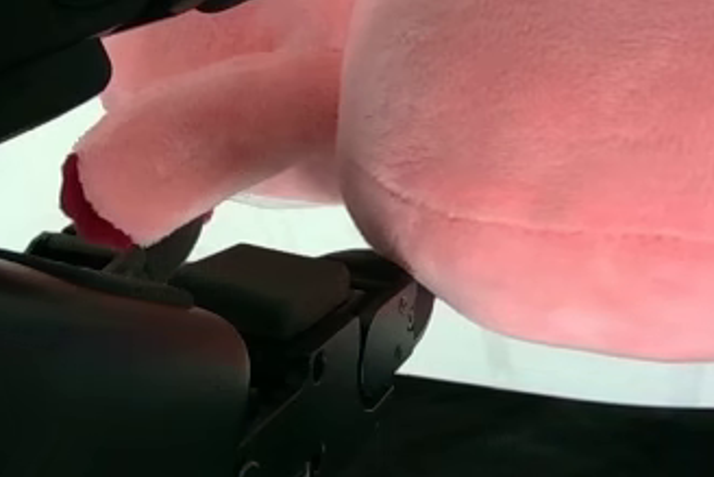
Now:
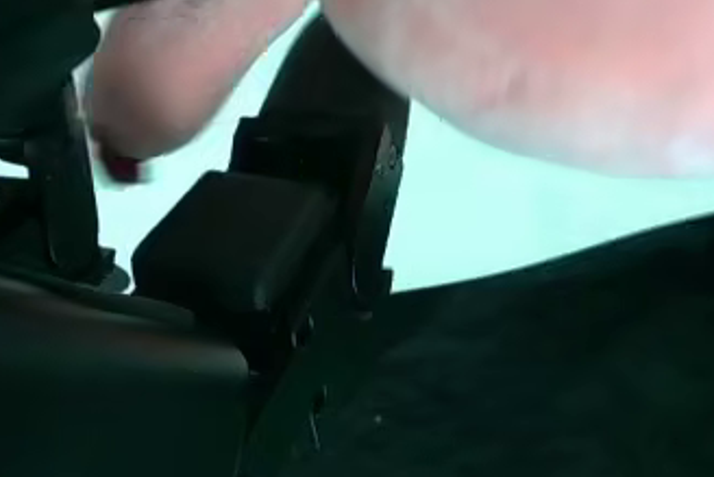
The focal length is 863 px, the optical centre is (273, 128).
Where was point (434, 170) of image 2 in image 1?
hidden
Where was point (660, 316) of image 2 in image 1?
out of view
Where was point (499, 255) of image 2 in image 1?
[627, 386]
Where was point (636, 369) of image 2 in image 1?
out of view
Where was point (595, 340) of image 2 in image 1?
out of view
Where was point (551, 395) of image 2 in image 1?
out of view
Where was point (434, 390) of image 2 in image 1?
out of view
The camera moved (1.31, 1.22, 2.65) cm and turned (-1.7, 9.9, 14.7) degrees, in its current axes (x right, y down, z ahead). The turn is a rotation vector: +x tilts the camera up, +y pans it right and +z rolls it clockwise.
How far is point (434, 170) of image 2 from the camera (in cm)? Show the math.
In image 1: hidden, so can't triangulate
Depth by eye ≈ 34.3 cm
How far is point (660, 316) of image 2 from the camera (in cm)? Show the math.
In image 1: out of view, so can't triangulate
Depth by eye ≈ 63.1 cm
